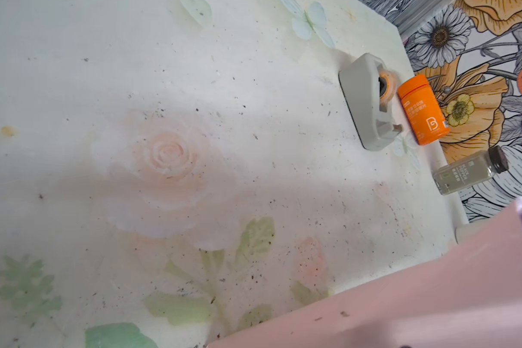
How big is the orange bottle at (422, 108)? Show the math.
Physical span ≈ 11.0 cm
Edge pixels: (410, 79), (435, 140)
Span in the image = √((435 - 410)² + (140 - 79)²) = 66 px
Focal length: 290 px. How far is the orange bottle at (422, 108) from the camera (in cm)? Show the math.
Depth = focal length × physical span / span in the image = 290 × 11.0 / 66 = 48.3 cm
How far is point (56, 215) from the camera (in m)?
0.167
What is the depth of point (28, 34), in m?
0.186
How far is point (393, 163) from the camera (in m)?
0.453
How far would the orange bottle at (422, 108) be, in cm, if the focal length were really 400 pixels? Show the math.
Depth = focal length × physical span / span in the image = 400 × 11.0 / 66 = 66.7 cm
